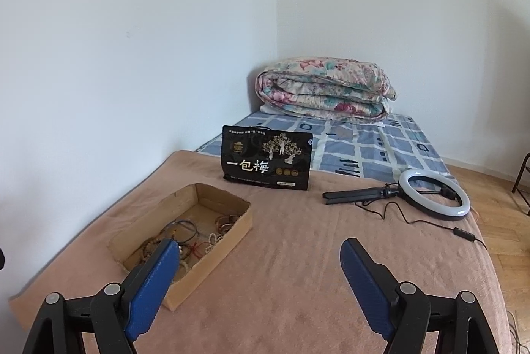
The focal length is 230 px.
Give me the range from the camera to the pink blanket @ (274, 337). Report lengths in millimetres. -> Approximately 276 mm.
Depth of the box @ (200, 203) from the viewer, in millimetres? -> The box @ (200, 203) sits about 542 mm away.
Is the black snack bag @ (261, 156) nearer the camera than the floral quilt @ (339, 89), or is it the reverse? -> The black snack bag.
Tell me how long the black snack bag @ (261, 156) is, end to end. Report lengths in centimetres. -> I'd guess 23.1 cm.
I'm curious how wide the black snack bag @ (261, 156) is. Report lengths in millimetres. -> Best guess: 148 mm.
